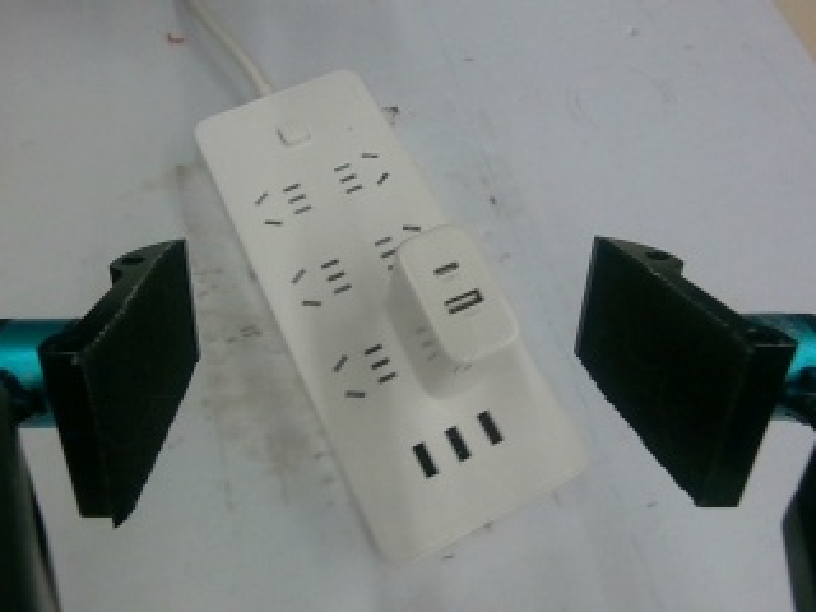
Q: Give an estimate of the overall length of the white power strip.
(A) 460mm
(B) 212mm
(C) 998mm
A: B
